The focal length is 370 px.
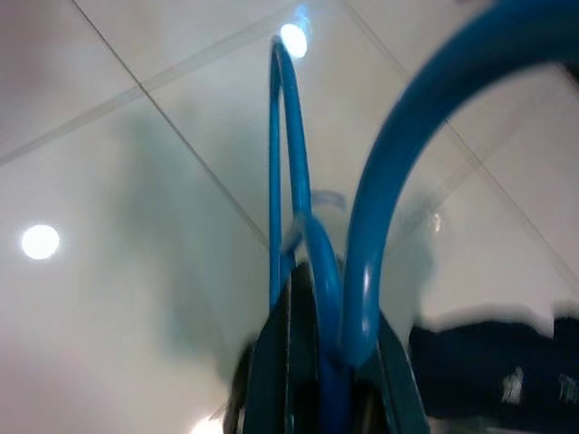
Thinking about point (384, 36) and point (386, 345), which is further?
point (384, 36)

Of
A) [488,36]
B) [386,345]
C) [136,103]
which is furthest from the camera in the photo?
[136,103]

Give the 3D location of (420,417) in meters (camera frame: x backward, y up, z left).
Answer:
(-0.061, -0.034, -0.021)

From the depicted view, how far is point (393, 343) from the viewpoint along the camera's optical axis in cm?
7.1

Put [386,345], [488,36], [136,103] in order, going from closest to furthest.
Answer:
[488,36], [386,345], [136,103]

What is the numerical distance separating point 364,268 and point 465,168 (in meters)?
0.975

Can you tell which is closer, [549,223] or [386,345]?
[386,345]

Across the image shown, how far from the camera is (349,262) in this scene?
0.064m

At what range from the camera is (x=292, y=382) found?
0.212 feet

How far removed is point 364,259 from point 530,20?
0.041 metres

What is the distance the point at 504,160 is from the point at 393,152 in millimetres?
1078

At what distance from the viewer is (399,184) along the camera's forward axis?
6.2 centimetres

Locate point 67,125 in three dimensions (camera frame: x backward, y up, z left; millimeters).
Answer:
(-703, 175, 436)

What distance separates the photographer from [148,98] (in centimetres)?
74.4

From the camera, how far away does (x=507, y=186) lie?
3.147 feet

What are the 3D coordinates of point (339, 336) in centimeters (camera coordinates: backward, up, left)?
(-6.6, -2.2, -0.8)

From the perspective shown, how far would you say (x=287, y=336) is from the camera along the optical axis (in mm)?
72

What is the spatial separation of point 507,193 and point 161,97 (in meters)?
0.875

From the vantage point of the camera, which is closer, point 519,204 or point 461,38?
point 461,38

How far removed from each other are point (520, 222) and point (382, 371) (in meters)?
1.056

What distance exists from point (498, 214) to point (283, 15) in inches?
28.48

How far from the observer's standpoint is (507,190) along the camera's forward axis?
95.5cm

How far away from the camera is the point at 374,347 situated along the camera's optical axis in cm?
6.6
